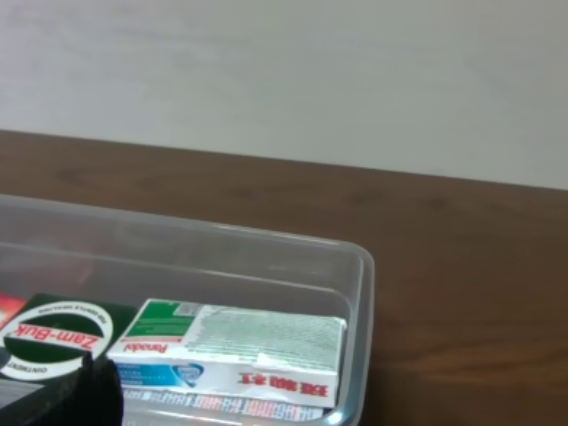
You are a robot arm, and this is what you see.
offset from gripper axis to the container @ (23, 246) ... left 8.3in, down 2.4in
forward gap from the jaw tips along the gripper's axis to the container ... 7.5in
